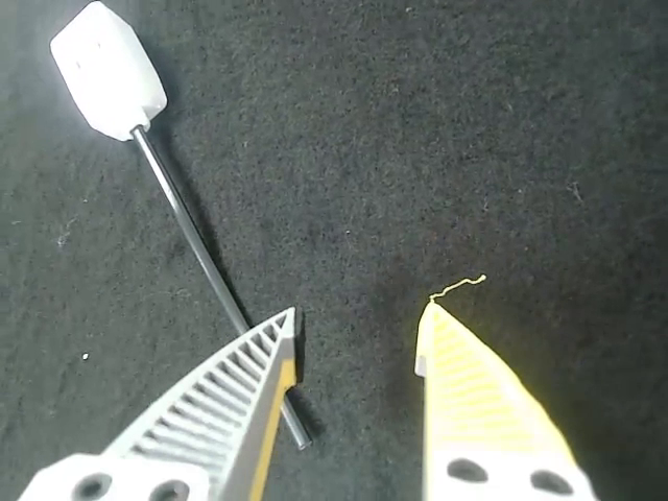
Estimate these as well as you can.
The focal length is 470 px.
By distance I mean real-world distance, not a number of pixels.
The estimated distance from the point at x=214, y=126 to the point at x=82, y=157 is 6.6 cm.
Between the point at x=481, y=224 and the point at x=81, y=243, the greater distance from the camera belongs to the point at x=81, y=243.
The point at x=601, y=306 lies at a distance from the point at x=212, y=172 of about 13.5 cm.
The point at x=82, y=157 sits 20.6 cm from the camera.
Relative to the point at x=601, y=306, the point at x=214, y=126 is further back by 5.6 cm.
